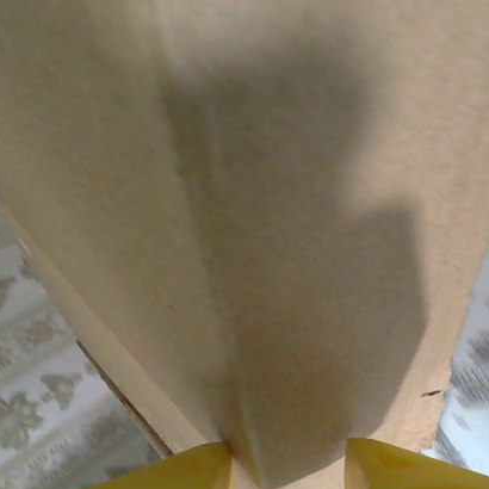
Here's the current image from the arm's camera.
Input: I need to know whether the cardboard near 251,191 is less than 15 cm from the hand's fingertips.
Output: Yep
